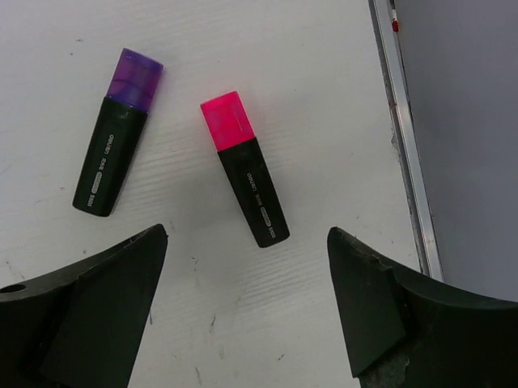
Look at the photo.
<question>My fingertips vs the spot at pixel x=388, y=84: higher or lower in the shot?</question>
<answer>Lower.</answer>
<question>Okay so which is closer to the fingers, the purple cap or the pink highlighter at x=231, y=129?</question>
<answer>The pink highlighter.</answer>
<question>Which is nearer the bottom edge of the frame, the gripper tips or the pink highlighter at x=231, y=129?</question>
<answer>The gripper tips.</answer>
